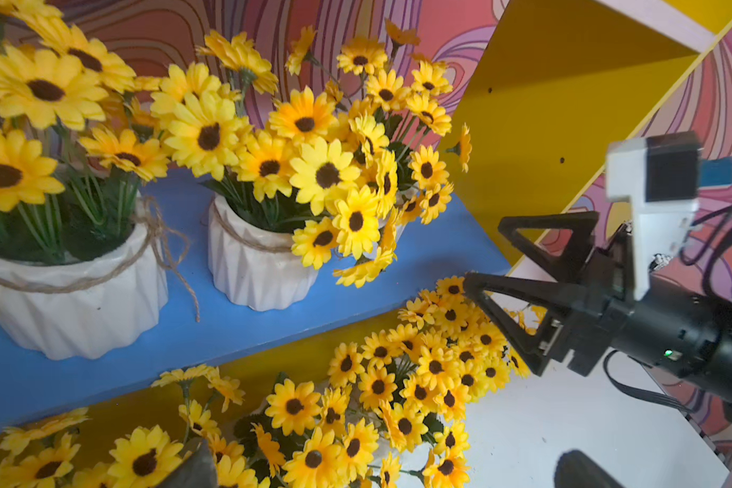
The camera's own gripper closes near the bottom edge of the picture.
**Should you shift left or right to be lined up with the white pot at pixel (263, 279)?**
Left.

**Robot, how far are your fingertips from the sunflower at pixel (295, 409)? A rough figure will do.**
17 centimeters.

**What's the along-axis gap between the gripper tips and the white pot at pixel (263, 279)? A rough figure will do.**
17 centimeters.

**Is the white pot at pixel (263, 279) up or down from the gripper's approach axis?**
Down.

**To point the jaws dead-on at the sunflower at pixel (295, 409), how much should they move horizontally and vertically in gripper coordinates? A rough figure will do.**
Left by 6 centimeters, down by 11 centimeters.

